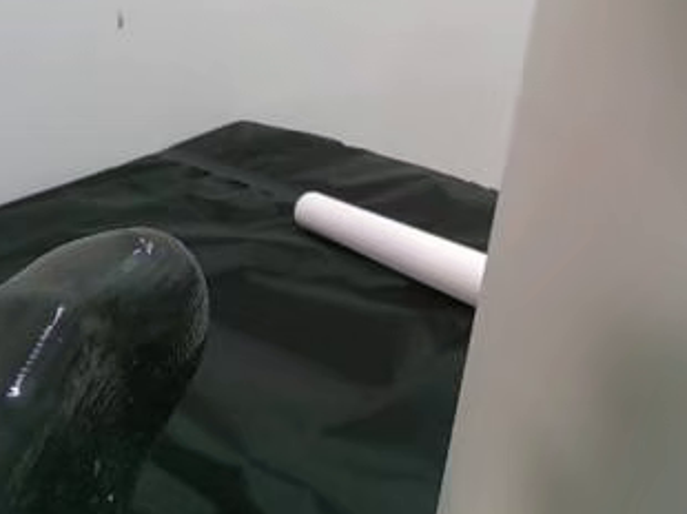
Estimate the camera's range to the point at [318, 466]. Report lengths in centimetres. Its depth is about 35.7 centimetres.
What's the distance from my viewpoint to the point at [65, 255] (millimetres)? Close to 81 millimetres.
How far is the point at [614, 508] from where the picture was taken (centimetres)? Roughly 6.2 centimetres from the viewpoint.
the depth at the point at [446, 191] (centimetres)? I'd estimate 61.6 centimetres.
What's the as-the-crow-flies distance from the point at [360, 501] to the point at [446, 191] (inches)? It's about 12.4 inches.
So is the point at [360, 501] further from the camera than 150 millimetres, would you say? Yes.
